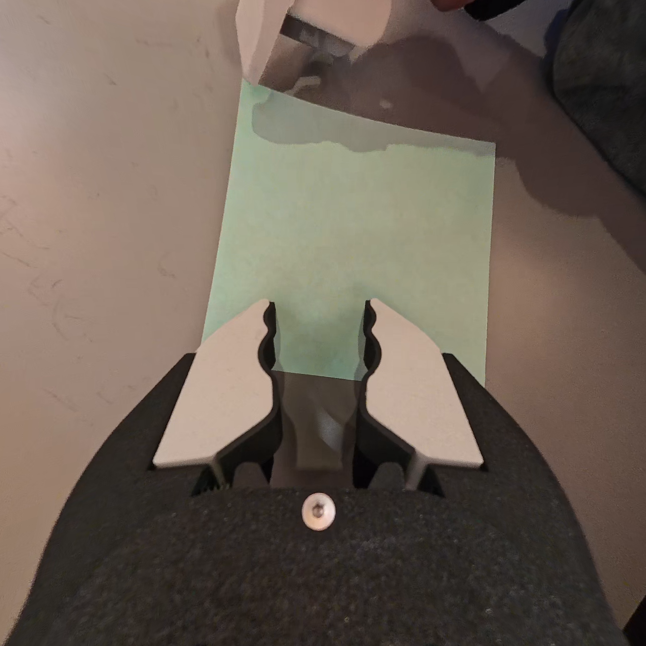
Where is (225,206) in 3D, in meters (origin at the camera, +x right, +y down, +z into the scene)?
(-0.054, -0.065, 0.152)

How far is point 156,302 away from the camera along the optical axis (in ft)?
0.467

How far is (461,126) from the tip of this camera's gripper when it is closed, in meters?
0.143

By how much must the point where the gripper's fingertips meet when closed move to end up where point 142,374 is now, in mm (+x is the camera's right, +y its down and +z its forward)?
(-90, 36, -6)

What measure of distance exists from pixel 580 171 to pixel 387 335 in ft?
0.601

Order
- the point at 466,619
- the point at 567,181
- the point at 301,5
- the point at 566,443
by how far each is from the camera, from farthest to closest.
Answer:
the point at 567,181 > the point at 566,443 > the point at 301,5 > the point at 466,619

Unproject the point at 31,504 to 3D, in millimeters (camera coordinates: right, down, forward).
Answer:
(-136, 85, 126)

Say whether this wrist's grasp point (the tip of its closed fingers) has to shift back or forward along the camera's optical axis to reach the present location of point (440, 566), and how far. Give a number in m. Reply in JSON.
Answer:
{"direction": "back", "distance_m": 0.101}

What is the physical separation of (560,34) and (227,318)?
285 mm

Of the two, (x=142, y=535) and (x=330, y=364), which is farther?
(x=330, y=364)

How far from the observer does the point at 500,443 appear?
0.064m

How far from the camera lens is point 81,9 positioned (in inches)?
6.30

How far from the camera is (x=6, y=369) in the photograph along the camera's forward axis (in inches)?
5.23

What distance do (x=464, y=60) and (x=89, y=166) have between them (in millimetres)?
235

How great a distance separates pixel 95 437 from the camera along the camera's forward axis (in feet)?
0.432

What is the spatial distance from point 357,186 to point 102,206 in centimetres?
14.1

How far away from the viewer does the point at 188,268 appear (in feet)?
0.478

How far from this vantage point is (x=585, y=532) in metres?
0.141

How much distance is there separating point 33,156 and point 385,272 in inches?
7.97

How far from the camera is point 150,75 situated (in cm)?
15.8

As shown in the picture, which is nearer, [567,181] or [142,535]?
[142,535]

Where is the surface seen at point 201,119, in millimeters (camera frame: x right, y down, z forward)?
(-70, -117, 157)

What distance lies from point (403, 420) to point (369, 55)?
0.217 m

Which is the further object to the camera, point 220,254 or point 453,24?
point 453,24

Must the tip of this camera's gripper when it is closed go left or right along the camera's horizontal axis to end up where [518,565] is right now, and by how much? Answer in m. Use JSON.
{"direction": "right", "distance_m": 0.032}

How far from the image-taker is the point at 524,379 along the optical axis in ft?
0.492

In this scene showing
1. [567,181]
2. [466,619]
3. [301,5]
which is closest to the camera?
[466,619]
